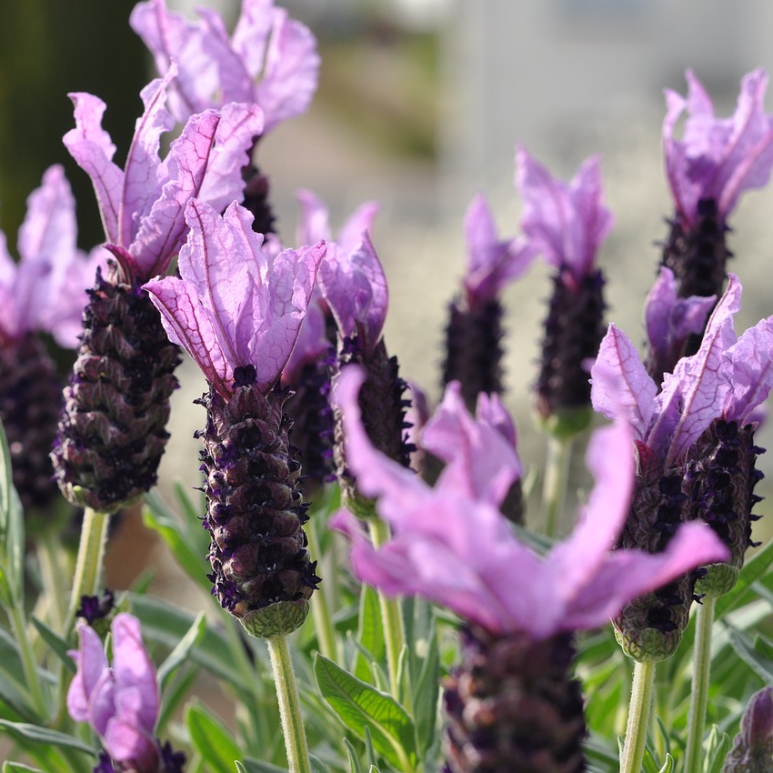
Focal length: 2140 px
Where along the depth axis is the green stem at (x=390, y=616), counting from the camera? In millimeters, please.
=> Roughly 287 mm.
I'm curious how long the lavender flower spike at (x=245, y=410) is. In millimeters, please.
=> Roughly 49 mm.
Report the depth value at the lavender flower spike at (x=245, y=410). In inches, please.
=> Roughly 10 in.
